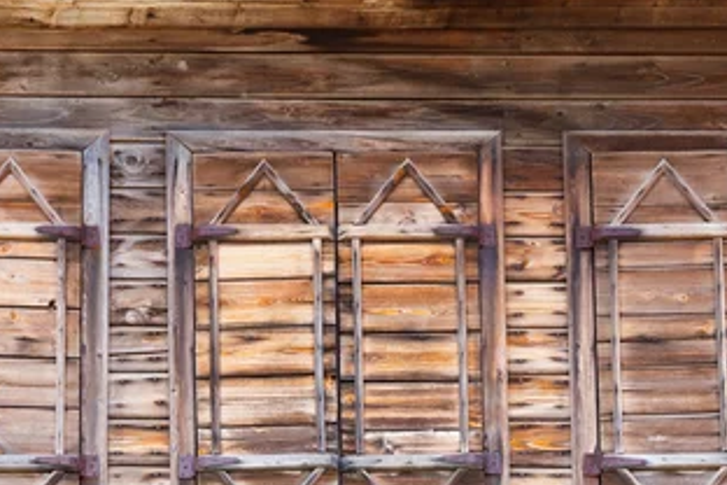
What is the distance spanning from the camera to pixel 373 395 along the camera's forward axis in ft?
21.0

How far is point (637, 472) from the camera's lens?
6374 millimetres

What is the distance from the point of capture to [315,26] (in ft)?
22.0

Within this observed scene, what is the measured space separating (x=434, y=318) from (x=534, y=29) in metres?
1.32

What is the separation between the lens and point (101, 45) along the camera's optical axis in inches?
262

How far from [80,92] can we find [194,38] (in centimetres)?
53

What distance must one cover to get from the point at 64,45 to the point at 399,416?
2.09 metres

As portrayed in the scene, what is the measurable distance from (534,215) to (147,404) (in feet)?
5.87

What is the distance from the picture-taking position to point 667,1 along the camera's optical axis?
22.2 feet

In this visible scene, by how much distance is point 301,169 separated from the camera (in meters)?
6.55

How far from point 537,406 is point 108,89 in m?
2.22

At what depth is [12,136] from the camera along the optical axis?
257 inches

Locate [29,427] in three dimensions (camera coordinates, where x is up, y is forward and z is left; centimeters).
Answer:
(-74, 628, 134)

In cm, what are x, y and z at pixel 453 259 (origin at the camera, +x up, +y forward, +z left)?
(-7, 651, -37)

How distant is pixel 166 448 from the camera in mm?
6367

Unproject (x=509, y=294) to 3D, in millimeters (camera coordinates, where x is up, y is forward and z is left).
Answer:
(-218, 6547, -604)

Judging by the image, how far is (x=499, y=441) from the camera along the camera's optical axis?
20.9ft

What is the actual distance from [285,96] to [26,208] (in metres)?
1.17
